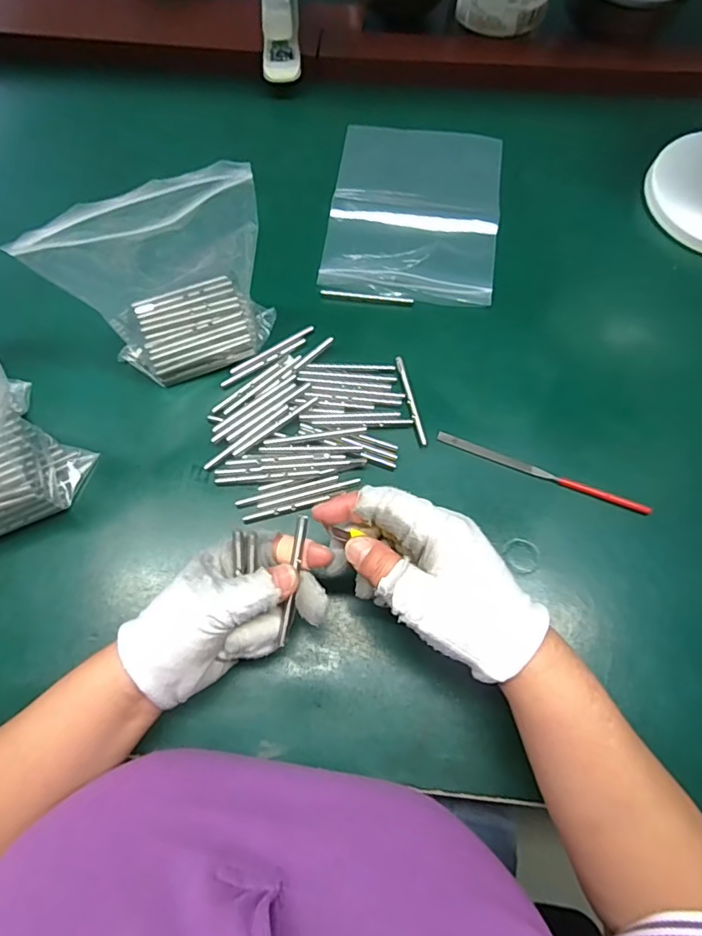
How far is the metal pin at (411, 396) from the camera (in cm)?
42.1
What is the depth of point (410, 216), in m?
0.487
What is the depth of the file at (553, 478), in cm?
40.1
